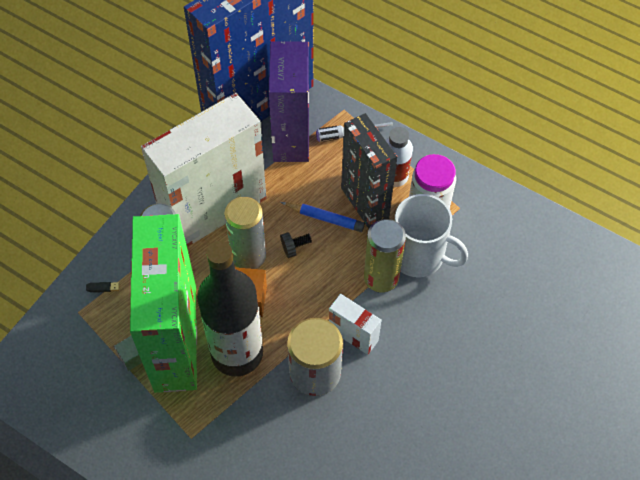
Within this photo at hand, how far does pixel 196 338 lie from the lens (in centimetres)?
142.5

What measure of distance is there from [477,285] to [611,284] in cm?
20.2

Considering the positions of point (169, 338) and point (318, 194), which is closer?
point (169, 338)

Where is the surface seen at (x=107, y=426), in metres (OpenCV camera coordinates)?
(-0.295, 0.259, 1.361)

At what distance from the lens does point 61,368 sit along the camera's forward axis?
1403 millimetres

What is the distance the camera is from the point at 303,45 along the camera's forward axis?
4.799ft

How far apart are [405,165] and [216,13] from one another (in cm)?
37.1

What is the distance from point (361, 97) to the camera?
242.7 centimetres

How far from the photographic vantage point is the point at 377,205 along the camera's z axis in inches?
57.61

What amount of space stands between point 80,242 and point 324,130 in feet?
2.832

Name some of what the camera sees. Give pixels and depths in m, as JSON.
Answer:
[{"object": "bottle", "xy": [230, 314], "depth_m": 1.228}, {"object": "box", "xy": [207, 165], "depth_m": 1.364}]

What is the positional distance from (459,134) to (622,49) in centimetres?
51.1

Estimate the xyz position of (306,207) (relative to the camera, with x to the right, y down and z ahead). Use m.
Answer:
(-0.021, -0.050, 1.516)

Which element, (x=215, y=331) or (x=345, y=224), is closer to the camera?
(x=215, y=331)

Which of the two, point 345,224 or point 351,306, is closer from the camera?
point 351,306

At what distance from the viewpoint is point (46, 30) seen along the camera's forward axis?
8.295ft

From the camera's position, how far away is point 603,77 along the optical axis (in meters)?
2.461

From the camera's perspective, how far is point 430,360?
1412mm
